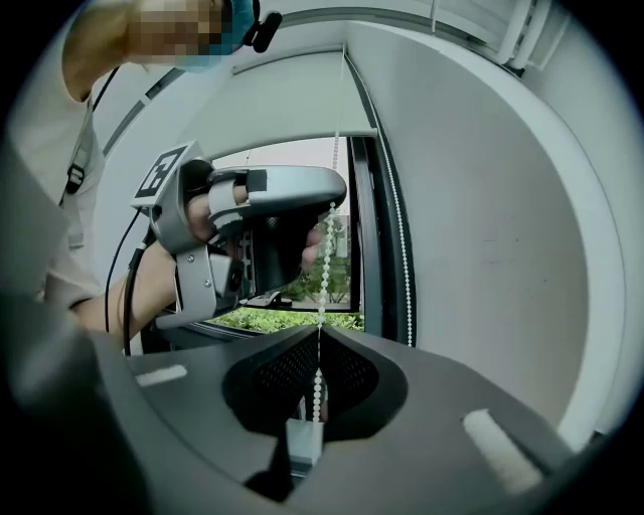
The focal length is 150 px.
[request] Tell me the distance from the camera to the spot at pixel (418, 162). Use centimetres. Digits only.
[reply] 19.3
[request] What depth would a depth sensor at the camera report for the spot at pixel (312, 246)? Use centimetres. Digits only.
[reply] 13.6
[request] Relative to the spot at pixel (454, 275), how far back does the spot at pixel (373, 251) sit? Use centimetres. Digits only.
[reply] 14.7
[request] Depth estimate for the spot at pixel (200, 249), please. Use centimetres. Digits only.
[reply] 8.9
